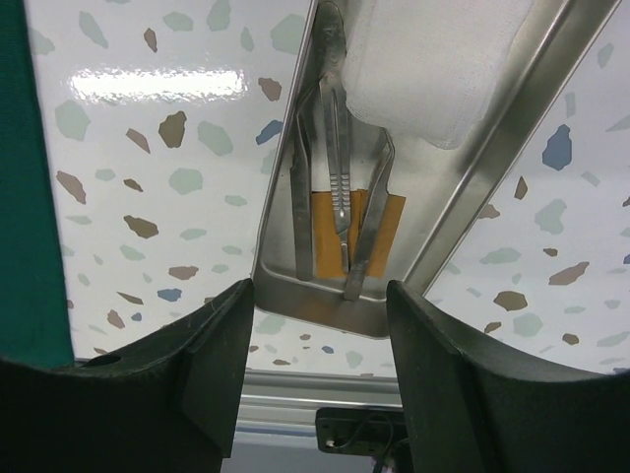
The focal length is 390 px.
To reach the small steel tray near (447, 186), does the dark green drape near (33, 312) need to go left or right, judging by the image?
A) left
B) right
B
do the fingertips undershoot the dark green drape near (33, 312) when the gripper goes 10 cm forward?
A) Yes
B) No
B
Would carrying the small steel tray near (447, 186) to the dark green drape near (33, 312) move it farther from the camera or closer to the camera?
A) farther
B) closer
A
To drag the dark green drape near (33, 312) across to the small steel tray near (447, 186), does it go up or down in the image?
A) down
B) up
B
